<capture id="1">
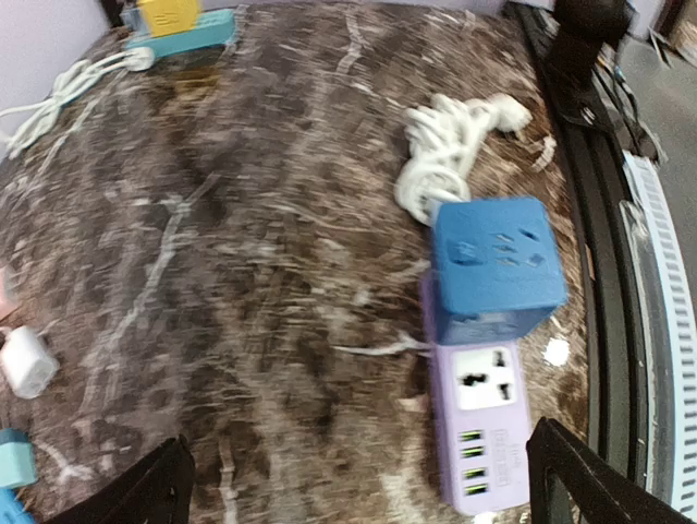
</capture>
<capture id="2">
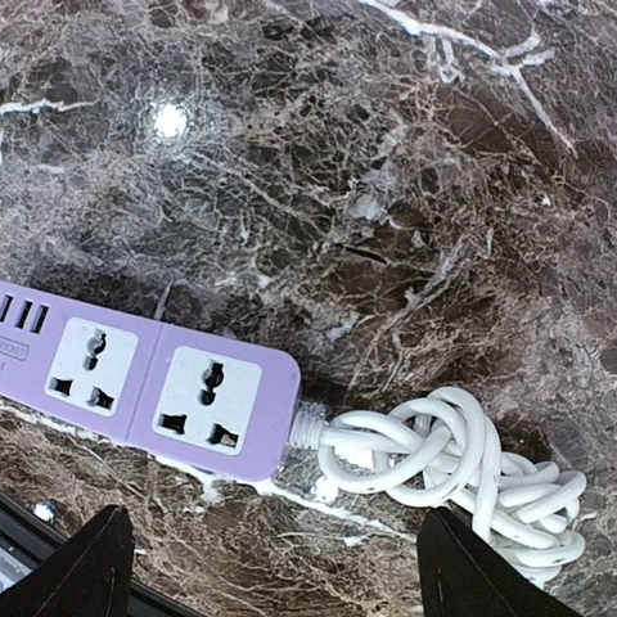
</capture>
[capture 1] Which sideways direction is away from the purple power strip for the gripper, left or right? left
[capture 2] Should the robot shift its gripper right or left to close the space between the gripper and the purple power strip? left
